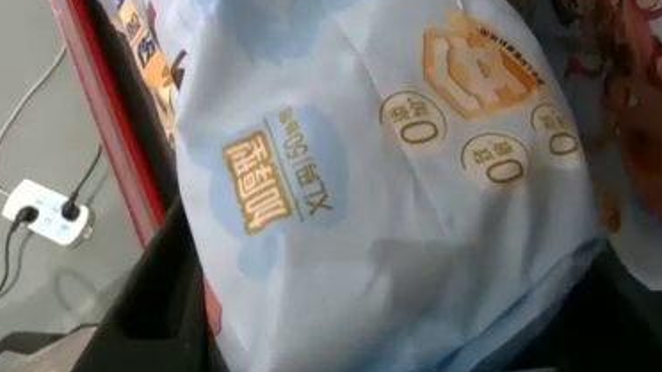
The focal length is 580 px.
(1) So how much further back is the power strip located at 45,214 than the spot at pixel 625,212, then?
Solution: ~40.4 in
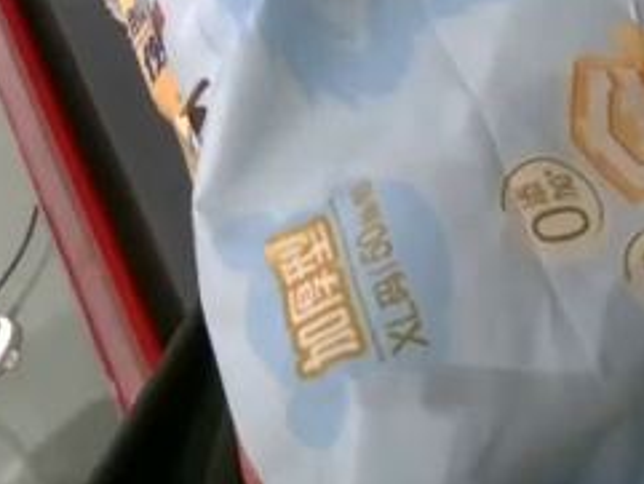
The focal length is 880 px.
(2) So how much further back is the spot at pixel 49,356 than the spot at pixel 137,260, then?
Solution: ~37.6 in
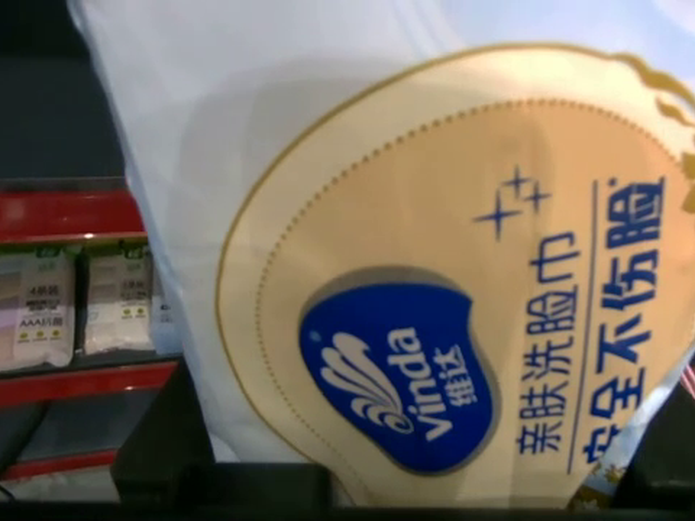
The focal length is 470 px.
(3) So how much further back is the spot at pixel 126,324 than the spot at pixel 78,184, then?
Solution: ~12.3 in
